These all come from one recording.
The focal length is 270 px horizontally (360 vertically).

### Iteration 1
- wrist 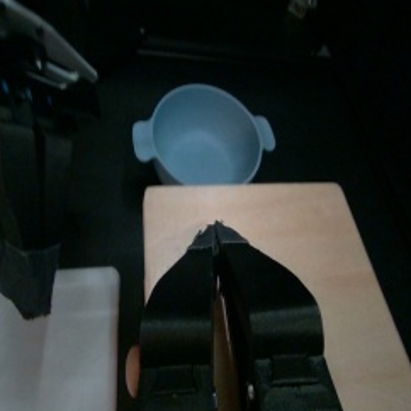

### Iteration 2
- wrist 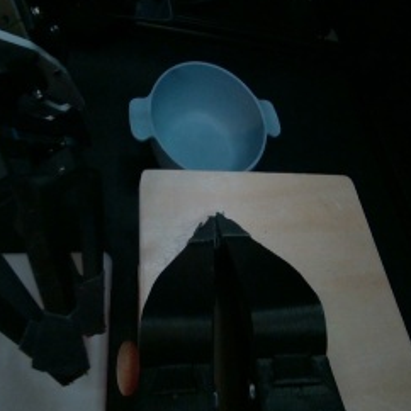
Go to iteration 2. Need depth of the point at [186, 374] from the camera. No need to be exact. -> 7 centimetres
